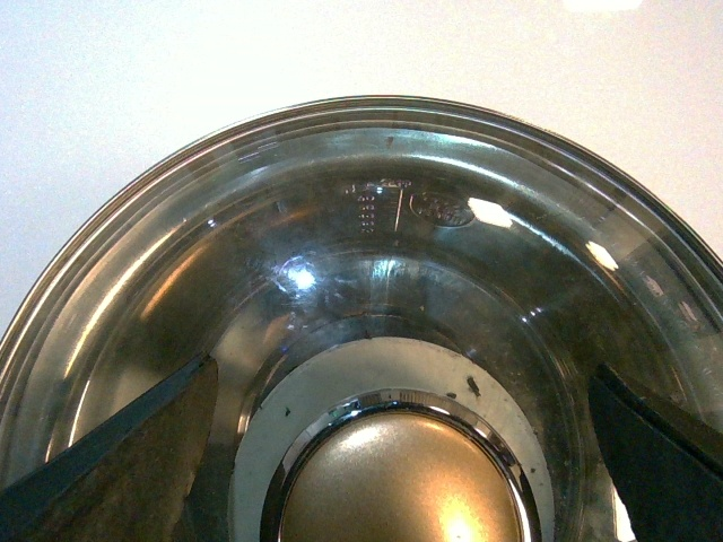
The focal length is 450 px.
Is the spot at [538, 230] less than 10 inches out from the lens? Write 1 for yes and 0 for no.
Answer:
1
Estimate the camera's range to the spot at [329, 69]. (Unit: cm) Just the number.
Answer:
33.0
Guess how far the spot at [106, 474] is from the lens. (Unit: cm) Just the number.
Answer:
6.6
